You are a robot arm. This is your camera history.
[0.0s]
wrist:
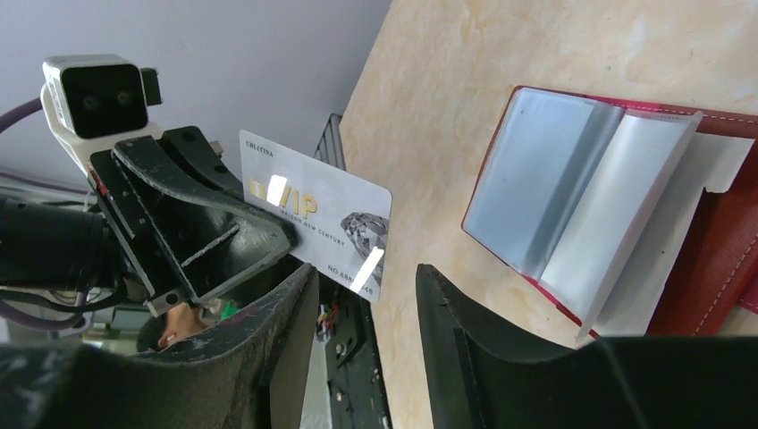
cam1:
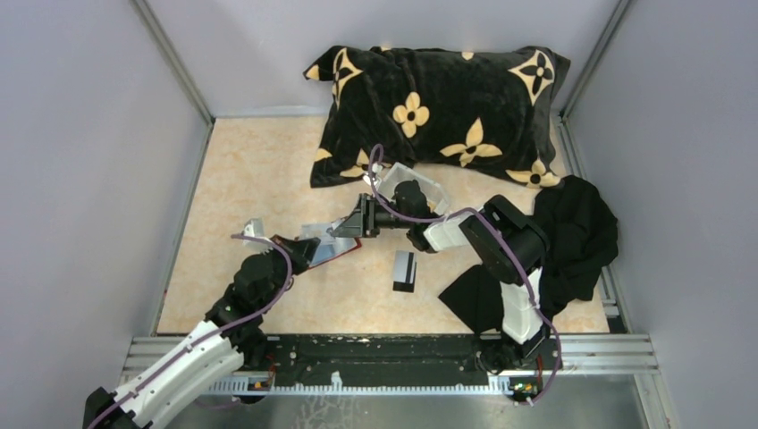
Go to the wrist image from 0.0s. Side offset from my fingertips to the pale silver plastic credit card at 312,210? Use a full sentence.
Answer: Lining my fingers up with the pale silver plastic credit card at 312,210 takes a sideways move of 24 mm to the left.
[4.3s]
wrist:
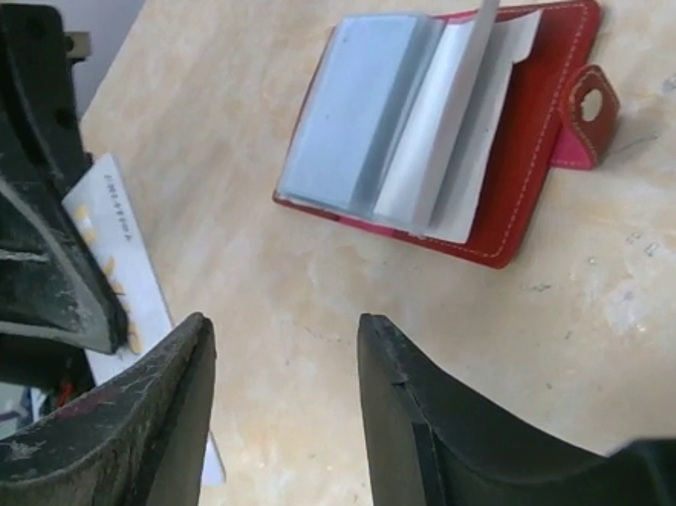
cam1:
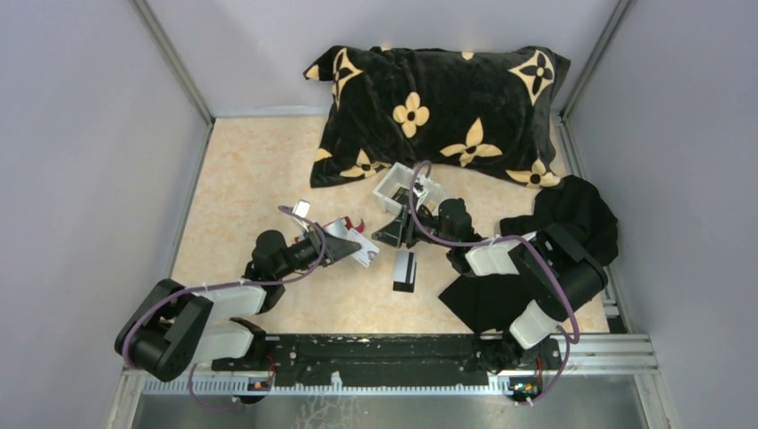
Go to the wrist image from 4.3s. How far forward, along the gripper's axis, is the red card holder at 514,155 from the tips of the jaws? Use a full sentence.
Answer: The along-axis distance from the fingertips to the red card holder at 514,155 works out to 99 mm.
